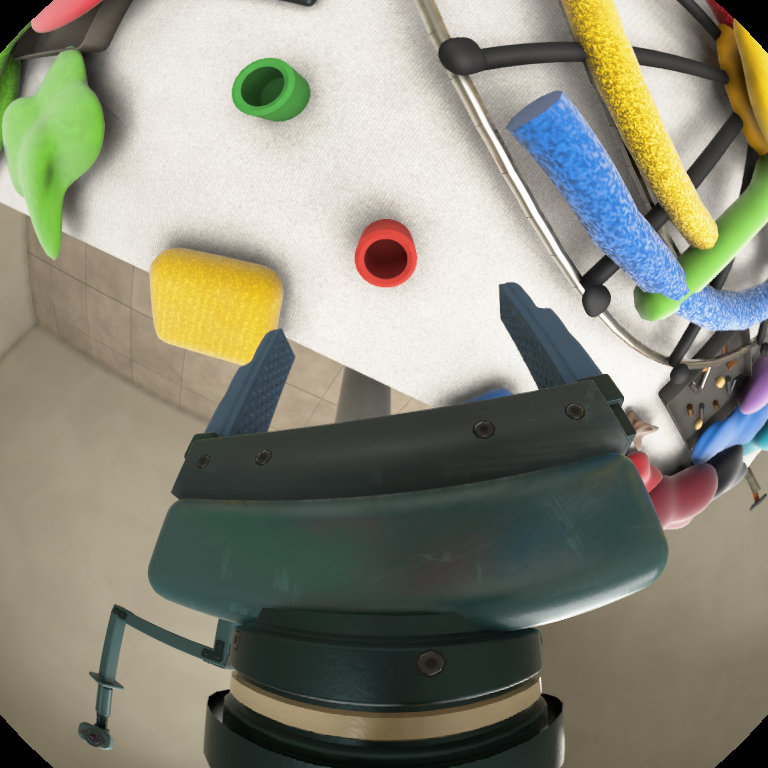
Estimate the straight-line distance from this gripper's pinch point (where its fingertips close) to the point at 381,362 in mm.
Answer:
221

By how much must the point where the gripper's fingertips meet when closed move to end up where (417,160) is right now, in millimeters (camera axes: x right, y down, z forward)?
(27, -167, 70)

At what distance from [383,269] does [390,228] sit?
4.8 cm

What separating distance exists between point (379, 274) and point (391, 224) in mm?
46

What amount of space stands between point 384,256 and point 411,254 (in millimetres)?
52

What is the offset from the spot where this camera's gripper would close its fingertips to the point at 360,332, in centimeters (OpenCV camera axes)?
(-2.9, -2.7, 19.3)

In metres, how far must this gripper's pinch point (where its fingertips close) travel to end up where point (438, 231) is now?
0.17

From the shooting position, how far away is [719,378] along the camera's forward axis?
1.149ft

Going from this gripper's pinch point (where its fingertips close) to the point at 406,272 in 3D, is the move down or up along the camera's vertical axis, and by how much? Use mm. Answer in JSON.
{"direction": "up", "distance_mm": 61}

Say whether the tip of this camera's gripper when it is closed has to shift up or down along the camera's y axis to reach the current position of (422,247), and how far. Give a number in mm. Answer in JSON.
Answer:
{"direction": "up", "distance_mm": 101}

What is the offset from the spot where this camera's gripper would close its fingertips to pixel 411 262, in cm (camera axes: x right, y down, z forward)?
(2.0, -6.8, 8.7)

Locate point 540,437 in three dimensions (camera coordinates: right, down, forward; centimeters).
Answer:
(3.1, 1.0, 5.4)

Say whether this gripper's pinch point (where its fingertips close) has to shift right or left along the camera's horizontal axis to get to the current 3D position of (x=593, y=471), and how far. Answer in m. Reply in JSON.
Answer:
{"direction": "right", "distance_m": 0.035}

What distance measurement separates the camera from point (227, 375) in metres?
1.35

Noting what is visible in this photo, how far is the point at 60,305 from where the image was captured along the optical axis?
1017 mm

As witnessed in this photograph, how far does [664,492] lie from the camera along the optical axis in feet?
1.53

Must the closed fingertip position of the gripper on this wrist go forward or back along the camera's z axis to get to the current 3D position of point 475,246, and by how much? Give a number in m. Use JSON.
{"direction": "forward", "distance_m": 0.123}

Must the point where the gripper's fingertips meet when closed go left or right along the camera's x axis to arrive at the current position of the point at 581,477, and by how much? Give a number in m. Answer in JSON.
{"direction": "right", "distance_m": 0.032}

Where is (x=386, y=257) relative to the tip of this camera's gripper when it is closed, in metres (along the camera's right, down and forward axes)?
(0.000, -0.090, 0.127)

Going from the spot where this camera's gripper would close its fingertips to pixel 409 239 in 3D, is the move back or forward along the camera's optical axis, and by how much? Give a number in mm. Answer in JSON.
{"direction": "forward", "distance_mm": 76}
